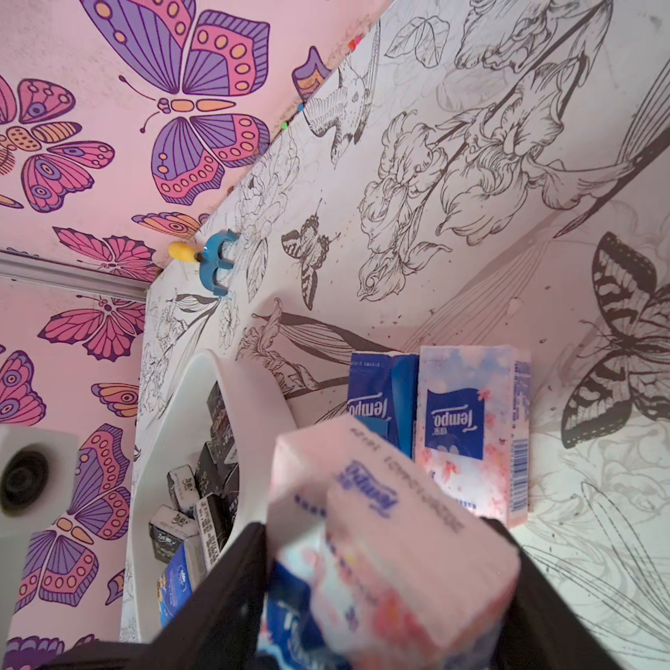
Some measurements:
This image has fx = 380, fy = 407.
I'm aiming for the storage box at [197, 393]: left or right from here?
left

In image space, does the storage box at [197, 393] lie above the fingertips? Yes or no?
Yes.

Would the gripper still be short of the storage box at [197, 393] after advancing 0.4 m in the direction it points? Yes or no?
No.

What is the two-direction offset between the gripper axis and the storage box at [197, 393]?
Left: 0.176 m, down: 0.134 m.

